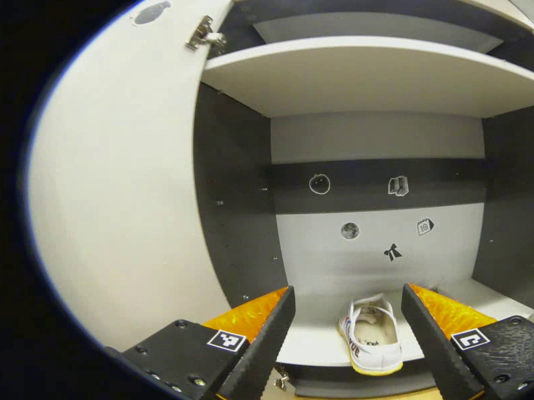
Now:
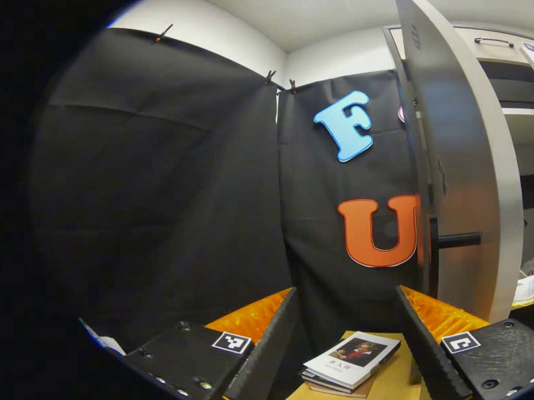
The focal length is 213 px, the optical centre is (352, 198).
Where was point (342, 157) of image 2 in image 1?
hidden
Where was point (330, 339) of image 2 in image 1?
hidden
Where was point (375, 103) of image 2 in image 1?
hidden
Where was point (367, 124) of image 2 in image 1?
hidden
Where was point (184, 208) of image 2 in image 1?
out of view
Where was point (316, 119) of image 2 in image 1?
hidden
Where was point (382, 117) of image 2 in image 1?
hidden
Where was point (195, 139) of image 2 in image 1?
out of view
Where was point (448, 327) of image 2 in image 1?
on the gripper
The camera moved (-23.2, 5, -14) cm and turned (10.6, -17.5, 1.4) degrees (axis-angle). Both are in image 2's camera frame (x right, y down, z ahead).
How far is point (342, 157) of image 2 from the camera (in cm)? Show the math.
Same point in image 1: hidden, so can't triangulate
Depth: about 85.3 cm
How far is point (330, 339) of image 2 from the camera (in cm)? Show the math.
Same point in image 1: hidden, so can't triangulate
Depth: about 81.7 cm
